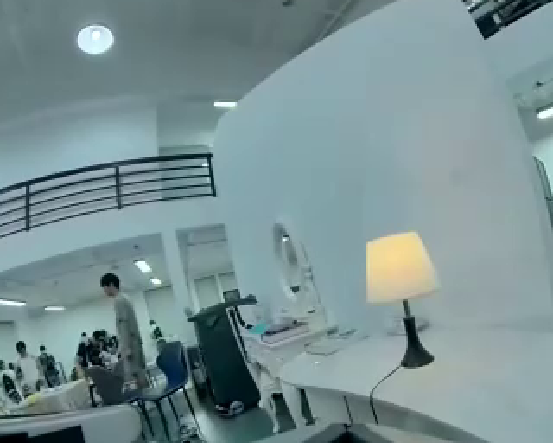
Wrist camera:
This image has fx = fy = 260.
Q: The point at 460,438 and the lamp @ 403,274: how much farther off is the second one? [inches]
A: 12.9
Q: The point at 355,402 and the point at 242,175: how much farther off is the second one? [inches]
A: 94.1
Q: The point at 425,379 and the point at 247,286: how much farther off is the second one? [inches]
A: 115.1
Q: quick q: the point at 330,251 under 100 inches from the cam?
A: yes
